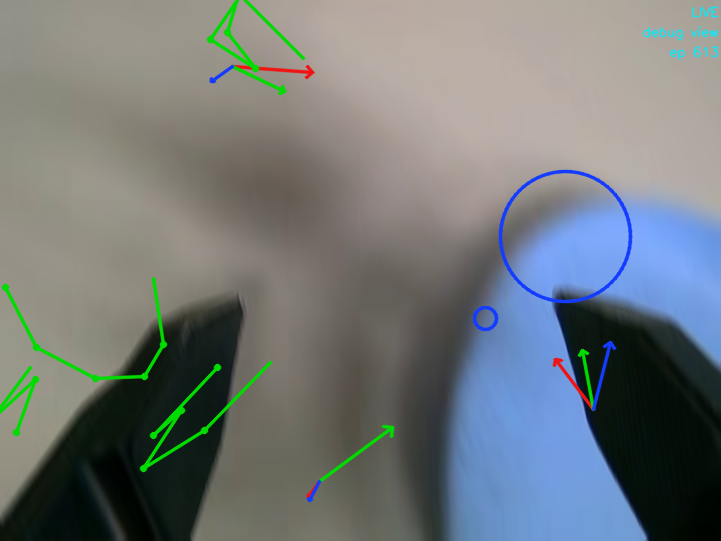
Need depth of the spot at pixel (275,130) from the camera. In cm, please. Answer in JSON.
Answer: {"value_cm": 14.2}
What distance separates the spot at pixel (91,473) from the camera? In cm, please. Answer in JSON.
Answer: {"value_cm": 5.6}
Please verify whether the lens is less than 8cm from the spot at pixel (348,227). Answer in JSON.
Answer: {"value": false}
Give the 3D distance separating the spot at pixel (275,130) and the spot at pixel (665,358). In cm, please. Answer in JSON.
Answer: {"value_cm": 12.0}
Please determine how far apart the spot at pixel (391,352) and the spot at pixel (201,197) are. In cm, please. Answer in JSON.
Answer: {"value_cm": 7.2}
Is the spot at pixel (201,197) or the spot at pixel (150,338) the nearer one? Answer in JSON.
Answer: {"value": "spot at pixel (150,338)"}
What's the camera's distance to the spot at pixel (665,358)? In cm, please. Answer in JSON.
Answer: {"value_cm": 6.7}
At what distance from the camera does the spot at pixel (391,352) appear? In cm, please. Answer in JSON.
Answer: {"value_cm": 13.3}
